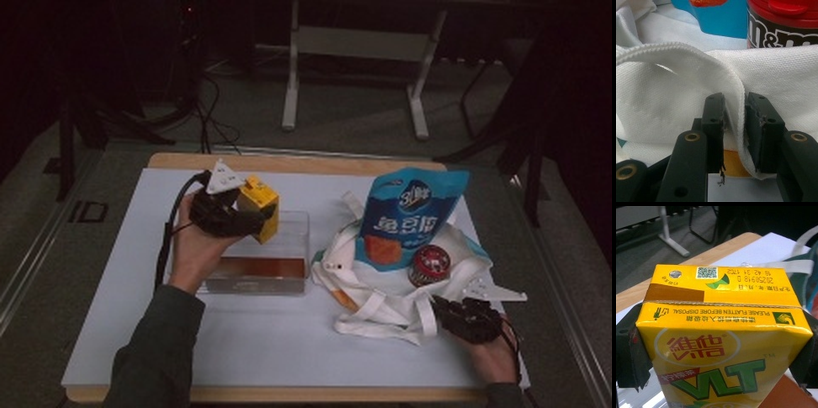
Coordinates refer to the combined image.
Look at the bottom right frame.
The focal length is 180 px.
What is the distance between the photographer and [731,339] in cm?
7.1

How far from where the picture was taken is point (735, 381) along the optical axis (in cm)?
9.1

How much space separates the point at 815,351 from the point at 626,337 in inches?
2.74

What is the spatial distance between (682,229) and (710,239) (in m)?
0.397

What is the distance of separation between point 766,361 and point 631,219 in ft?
5.926

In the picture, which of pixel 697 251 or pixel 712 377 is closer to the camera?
pixel 712 377

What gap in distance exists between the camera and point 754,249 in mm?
530

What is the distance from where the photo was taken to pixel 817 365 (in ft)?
0.244

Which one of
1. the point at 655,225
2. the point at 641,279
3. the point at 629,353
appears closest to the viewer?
the point at 629,353

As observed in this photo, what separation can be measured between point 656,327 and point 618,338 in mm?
14

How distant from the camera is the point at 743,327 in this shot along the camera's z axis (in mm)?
68

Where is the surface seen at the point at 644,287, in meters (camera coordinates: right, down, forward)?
(-0.178, -0.049, 0.436)

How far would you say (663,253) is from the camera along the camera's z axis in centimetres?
162.9

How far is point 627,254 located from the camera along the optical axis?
161.1cm

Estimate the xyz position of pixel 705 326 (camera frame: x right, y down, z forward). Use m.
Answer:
(-0.004, 0.007, 0.067)

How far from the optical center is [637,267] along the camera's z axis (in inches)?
58.15

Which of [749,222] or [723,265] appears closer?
[723,265]
